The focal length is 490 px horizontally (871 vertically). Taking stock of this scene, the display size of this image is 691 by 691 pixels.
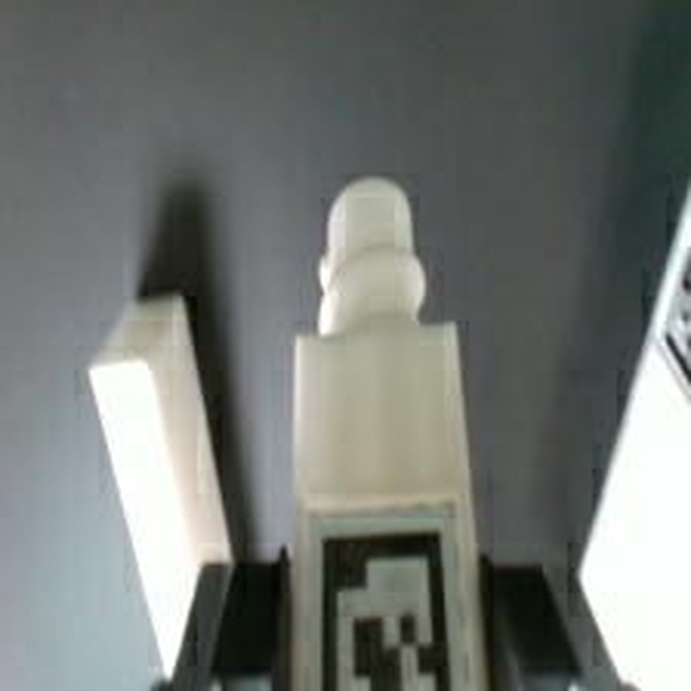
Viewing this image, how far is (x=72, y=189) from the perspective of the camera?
17.9 centimetres

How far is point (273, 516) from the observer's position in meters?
0.214

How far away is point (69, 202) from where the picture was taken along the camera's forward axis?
0.181 m

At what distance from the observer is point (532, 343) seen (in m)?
0.181

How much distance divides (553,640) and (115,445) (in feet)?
0.480

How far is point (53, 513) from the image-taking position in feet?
0.736

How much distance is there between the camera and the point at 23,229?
185 mm

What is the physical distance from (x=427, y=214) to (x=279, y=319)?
6.0 centimetres

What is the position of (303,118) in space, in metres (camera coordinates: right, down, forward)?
(-0.016, -0.042, 0.166)

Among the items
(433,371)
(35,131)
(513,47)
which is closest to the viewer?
(433,371)

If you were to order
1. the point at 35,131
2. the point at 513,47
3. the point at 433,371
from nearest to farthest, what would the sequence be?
the point at 433,371
the point at 513,47
the point at 35,131

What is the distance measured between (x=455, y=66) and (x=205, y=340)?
0.110 meters

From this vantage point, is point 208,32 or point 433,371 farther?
point 208,32

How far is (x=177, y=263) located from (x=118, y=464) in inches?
1.79

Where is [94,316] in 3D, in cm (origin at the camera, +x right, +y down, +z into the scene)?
(-10.1, -0.5, 19.3)

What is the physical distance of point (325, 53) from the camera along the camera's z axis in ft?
0.523

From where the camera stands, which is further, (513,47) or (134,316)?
(134,316)

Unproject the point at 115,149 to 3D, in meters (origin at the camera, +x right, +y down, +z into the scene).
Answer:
(-0.084, -0.038, 0.174)

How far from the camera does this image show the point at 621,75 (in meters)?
0.154

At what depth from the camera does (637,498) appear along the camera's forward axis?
0.176 m

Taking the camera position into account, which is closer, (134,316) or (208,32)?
(208,32)

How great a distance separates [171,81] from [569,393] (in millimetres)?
157

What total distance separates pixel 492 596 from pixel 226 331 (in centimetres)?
13.5
